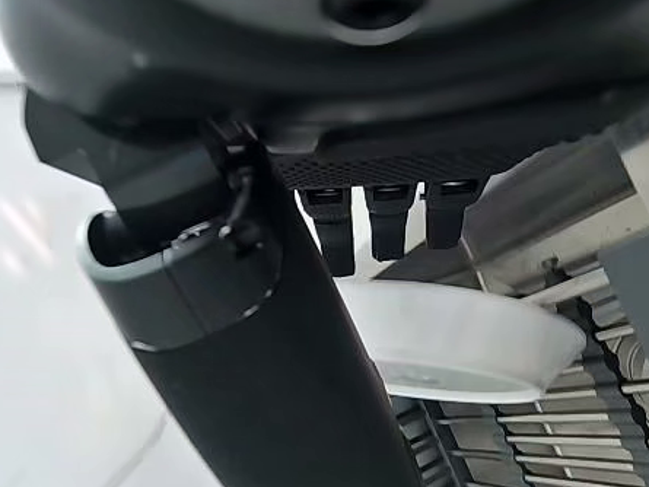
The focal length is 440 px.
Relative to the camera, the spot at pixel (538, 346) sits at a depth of 0.18 m.
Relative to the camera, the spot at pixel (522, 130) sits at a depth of 0.06 m.
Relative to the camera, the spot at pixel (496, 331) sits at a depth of 0.17 m.
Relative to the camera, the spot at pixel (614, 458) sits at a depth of 0.22 m.
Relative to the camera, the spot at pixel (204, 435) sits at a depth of 0.06 m.
